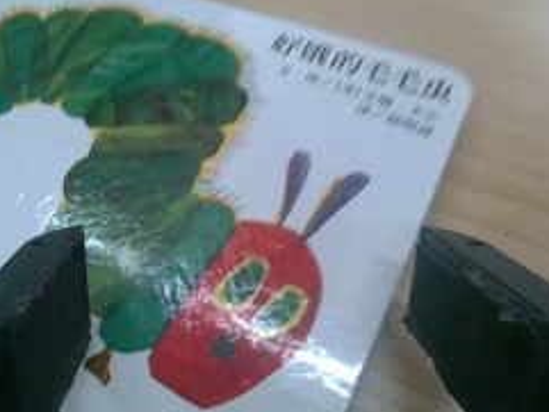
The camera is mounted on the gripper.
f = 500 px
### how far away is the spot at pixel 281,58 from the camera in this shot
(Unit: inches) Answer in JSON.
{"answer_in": 6}

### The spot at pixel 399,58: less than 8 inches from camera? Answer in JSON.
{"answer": true}

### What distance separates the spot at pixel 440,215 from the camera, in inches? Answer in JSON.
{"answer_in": 5}

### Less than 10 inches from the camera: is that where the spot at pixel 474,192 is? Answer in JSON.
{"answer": true}

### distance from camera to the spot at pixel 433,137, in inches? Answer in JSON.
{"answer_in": 5}

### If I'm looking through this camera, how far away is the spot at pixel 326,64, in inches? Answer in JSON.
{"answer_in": 6}

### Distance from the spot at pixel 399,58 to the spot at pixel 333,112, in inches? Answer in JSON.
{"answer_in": 1}

